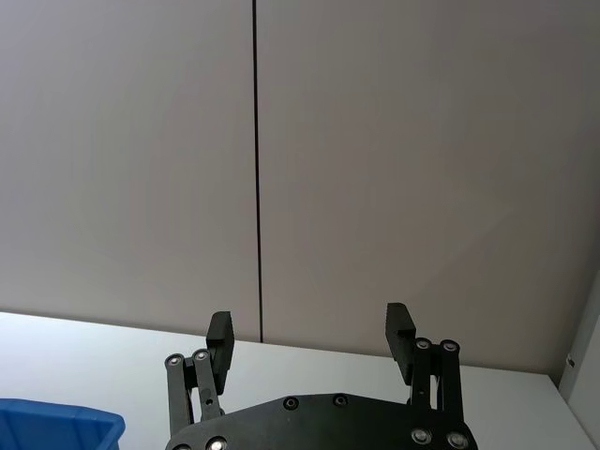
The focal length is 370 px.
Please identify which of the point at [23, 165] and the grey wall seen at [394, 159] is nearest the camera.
the grey wall seen at [394, 159]
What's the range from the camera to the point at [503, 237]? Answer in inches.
approx. 18.5 inches
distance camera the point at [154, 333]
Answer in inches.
approx. 23.4 inches
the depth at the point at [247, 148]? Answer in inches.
approx. 19.1 inches
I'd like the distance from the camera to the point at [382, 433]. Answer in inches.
approx. 4.0 inches
